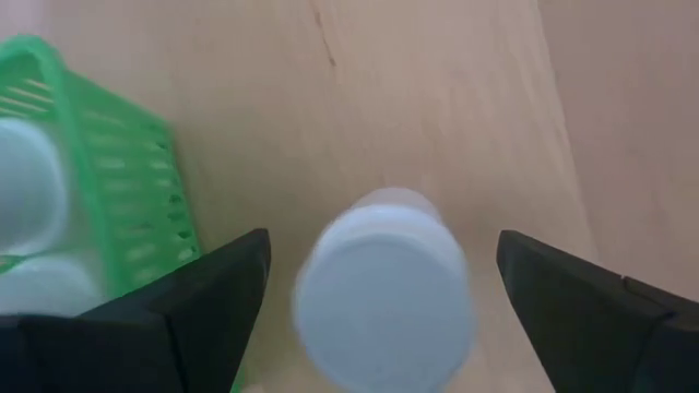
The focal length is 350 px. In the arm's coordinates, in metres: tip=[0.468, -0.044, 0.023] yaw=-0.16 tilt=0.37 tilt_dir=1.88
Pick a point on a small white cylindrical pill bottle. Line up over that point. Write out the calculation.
Small white cylindrical pill bottle: pixel (384, 294)
Spot straight below the gripper: (382, 255)
Gap right in the picture ~ 0.004 m
Gap up in the picture ~ 0.001 m
Picture right, in the arm's axes = (cos(yaw), sin(yaw)) = (cos(-0.16), sin(-0.16)) = (0.987, -0.159)
Picture up, in the arm's axes = (-sin(yaw), cos(yaw)) = (0.159, 0.987)
Move = gap right * picture right + gap up * picture up = 0.004 * (0.987, -0.159) + 0.001 * (0.159, 0.987) = (0.004, 0.000) m
Goal = tip + move = (0.468, -0.044) + (0.004, 0.000) = (0.472, -0.044) m
Length of the move = sqrt(0.004**2 + 0.000**2) = 0.004 m
Already lined up (within 0.02 m)? 0.004 < 0.02, so yes
